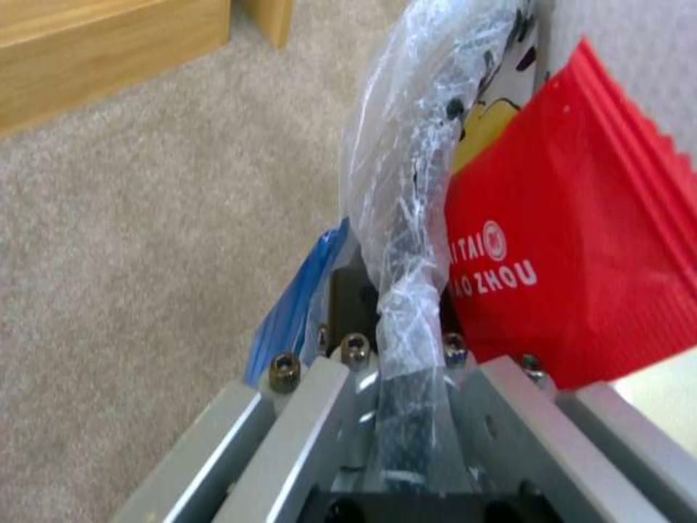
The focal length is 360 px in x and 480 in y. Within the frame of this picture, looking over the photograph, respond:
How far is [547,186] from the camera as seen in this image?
7.7cm

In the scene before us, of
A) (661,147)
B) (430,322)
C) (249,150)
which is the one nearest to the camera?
(661,147)

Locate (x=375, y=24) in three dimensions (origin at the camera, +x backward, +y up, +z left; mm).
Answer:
(-850, 427, -65)

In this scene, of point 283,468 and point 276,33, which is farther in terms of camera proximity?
point 276,33

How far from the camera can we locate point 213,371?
0.423m

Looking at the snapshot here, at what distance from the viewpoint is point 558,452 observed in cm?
6.5

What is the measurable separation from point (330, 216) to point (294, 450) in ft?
1.699

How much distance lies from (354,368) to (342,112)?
2.077 feet

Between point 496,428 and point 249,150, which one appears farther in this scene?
point 249,150

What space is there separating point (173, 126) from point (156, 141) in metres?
0.032

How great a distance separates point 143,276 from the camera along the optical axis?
1.423 ft

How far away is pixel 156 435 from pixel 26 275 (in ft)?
0.647

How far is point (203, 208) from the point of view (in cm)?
49.9

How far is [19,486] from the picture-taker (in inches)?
12.82

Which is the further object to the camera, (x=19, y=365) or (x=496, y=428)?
(x=19, y=365)

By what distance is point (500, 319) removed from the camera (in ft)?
0.337

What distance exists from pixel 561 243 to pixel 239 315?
1.407 ft

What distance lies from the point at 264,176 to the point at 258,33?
0.876 ft

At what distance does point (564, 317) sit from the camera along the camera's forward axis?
8.4cm

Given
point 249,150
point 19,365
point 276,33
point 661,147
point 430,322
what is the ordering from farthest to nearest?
point 276,33, point 249,150, point 19,365, point 430,322, point 661,147

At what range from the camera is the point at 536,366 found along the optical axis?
0.306ft

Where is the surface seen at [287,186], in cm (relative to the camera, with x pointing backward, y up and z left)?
(-56.8, 9.1, 9.6)

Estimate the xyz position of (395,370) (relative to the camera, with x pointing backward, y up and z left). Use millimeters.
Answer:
(-95, -22, -12)
